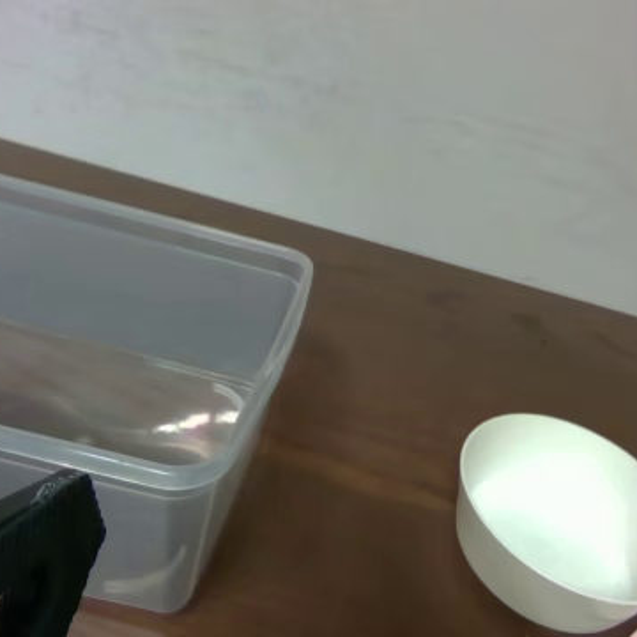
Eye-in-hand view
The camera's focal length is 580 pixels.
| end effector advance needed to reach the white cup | 20.2 cm |
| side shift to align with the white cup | 11.5 cm right |
